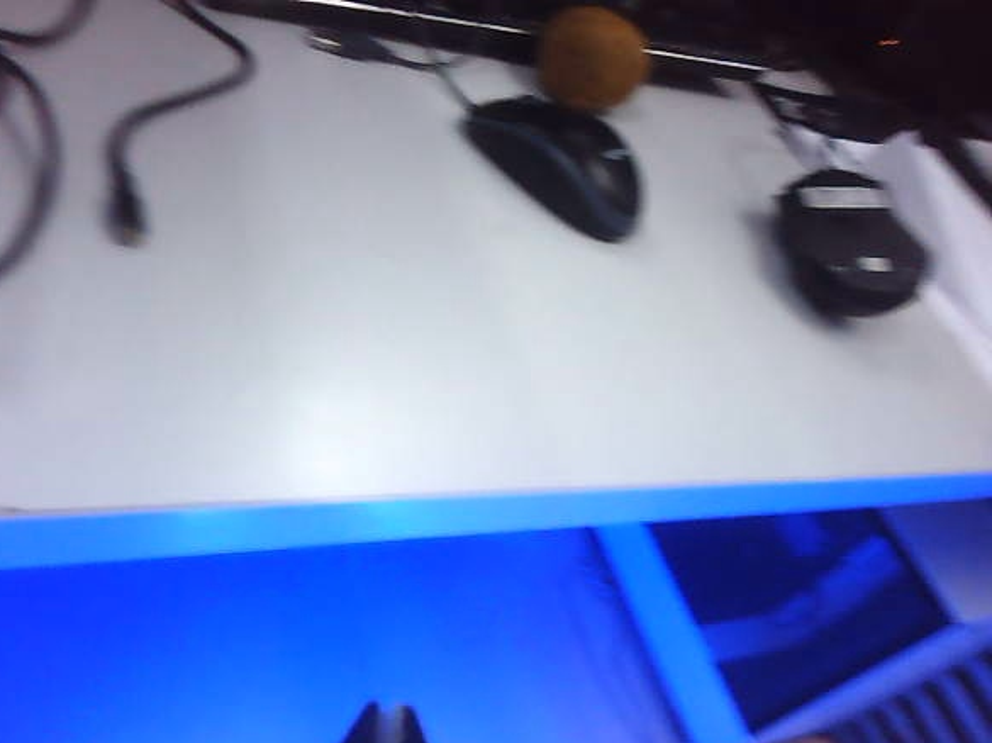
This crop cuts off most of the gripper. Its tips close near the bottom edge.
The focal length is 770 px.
Does the mouse near <563, 156> lie left or right of the jaws? -> right
Looking down the gripper's axis, how far ahead of the tips is the mouse near <563, 156>, in millimeters? A rough figure will do. Number only. -> 326
What vertical correction in the tool frame aligns the tool tip with the mouse near <563, 156>, in millimeters? A rough figure will do. -> 4 up
